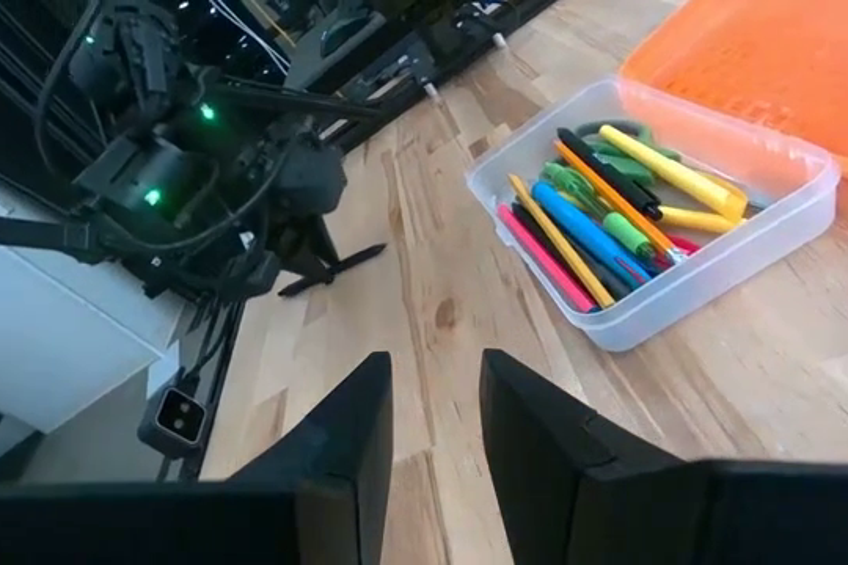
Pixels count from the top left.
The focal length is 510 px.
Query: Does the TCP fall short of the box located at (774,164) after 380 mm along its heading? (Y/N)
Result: N
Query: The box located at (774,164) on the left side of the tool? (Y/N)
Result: N
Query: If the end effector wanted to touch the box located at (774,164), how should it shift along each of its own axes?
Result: 182 mm to the right, 23 mm up and 160 mm forward
